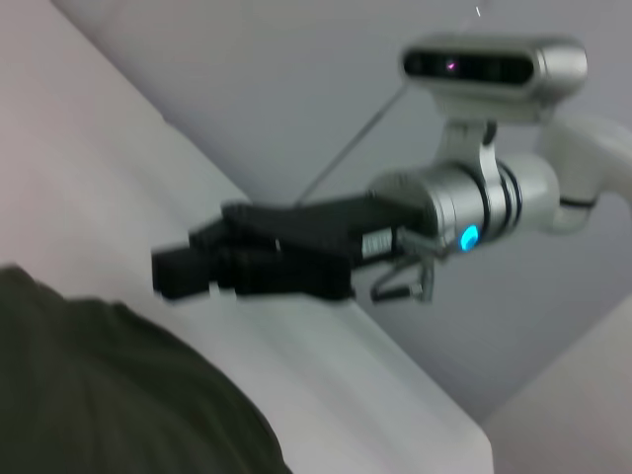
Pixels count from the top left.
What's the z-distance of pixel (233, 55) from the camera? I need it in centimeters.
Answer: 84.0
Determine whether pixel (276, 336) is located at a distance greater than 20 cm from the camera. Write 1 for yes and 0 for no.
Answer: 1
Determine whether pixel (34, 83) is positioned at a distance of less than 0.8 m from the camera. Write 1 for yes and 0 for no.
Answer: 1
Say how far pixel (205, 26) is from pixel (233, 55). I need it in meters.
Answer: 0.058
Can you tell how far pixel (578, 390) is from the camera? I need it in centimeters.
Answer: 82.5
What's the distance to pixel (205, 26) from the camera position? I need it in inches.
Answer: 33.3
